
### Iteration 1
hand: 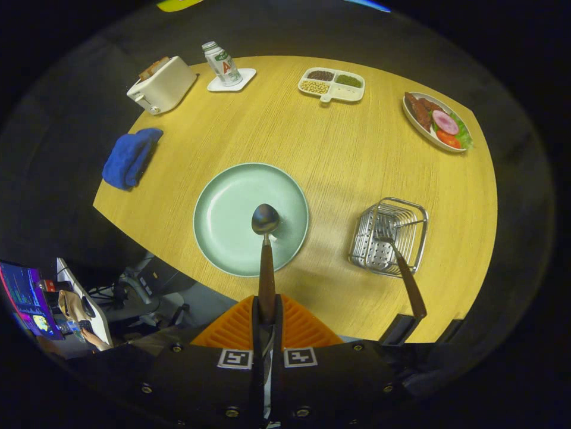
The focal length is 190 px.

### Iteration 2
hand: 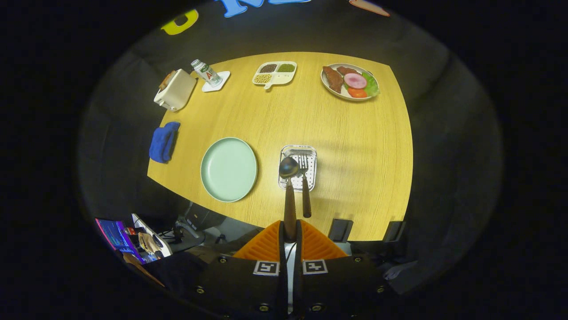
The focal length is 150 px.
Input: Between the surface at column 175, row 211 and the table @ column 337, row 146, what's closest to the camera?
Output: The table @ column 337, row 146.
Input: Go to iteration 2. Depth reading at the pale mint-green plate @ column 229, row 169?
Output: 43.4 centimetres.
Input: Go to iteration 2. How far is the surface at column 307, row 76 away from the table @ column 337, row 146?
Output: 34.3 centimetres.
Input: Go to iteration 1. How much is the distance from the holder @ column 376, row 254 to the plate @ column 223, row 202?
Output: 29.6 centimetres.
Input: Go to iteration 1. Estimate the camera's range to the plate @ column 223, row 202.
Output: 35.8 centimetres.
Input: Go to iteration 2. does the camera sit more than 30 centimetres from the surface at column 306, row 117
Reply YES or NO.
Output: YES.
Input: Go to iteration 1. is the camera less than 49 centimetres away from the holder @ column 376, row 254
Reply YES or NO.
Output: YES.
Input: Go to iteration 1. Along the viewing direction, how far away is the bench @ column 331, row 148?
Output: 35.9 centimetres.
